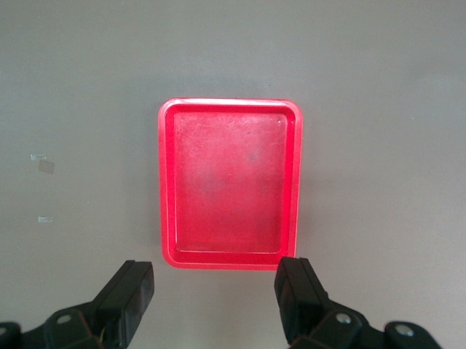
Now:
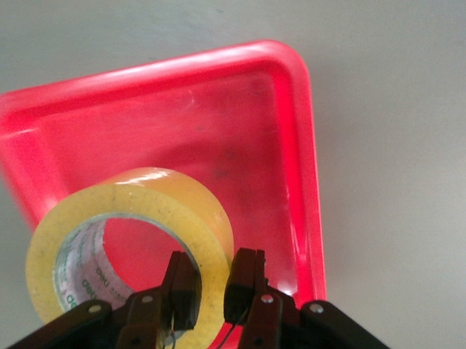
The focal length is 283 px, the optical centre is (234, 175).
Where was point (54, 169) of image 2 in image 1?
[174, 137]
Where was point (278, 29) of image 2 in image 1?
[293, 97]
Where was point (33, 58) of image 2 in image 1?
[185, 87]
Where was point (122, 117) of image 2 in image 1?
[214, 120]
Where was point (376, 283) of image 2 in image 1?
[327, 249]
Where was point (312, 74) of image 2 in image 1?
[305, 119]
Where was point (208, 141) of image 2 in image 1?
[250, 140]
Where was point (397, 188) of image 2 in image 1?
[343, 188]
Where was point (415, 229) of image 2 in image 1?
[352, 217]
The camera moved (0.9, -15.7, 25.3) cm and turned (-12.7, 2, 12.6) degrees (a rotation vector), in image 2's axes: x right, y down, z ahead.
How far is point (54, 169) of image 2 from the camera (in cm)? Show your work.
In image 1: (174, 137)
Lens distortion: small
Without the rotation = (174, 137) rotated by (12.7, -2, -12.6) degrees = (146, 86)
Disparity in x = 146 - 54 = 92 px
Pixels from centre = 146 - 234 = -88 px
Depth = (focal length * move right - pixels from centre * move ahead) / disparity = (283 * 0.9 - (-88) * 25.3) / 92 = (254.7 - (-2226.4)) / 92 = 2481.1 / 92 = 27.0 cm
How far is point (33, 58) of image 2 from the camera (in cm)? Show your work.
In image 1: (185, 87)
Lens distortion: small
Without the rotation = (185, 87) rotated by (12.7, -2, -12.6) degrees = (142, 27)
Disparity in x = 142 - 33 = 109 px
Pixels from centre = 142 - 234 = -92 px
Depth = (focal length * move right - pixels from centre * move ahead) / disparity = (283 * 0.9 - (-92) * 25.3) / 109 = (254.7 - (-2327.6)) / 109 = 2582.3 / 109 = 23.7 cm
